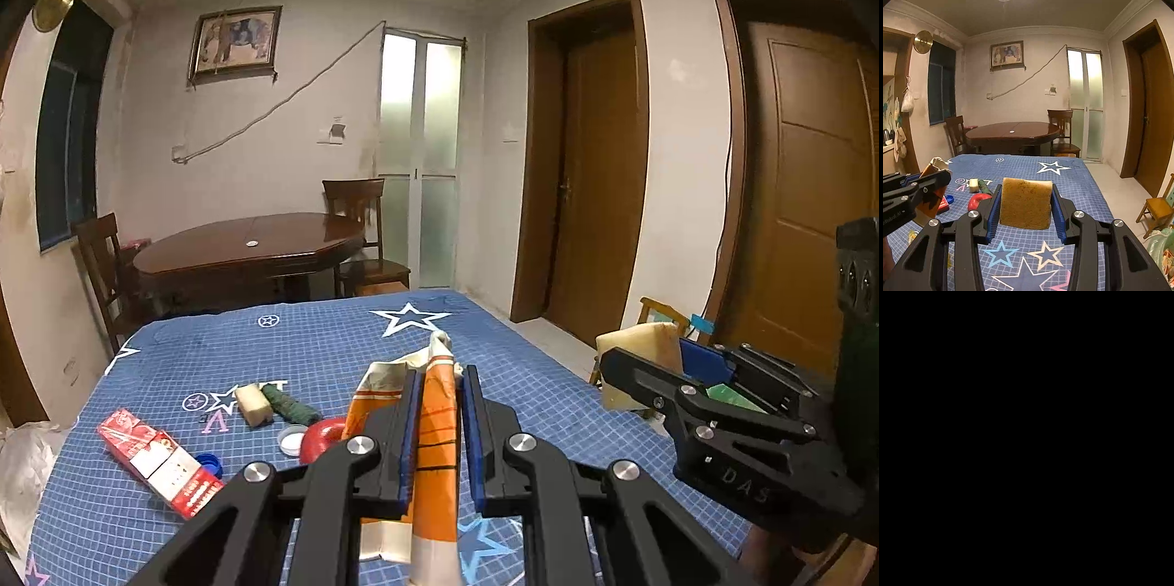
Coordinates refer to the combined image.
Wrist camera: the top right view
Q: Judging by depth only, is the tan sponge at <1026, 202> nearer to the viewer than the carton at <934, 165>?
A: yep
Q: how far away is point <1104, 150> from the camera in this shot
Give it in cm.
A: approximately 230.1 cm
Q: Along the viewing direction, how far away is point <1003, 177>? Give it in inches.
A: approximately 19.9 in
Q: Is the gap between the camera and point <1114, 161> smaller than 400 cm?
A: yep
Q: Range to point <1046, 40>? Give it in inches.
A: approximately 72.8 in
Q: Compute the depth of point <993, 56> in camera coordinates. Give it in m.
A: approximately 1.967 m
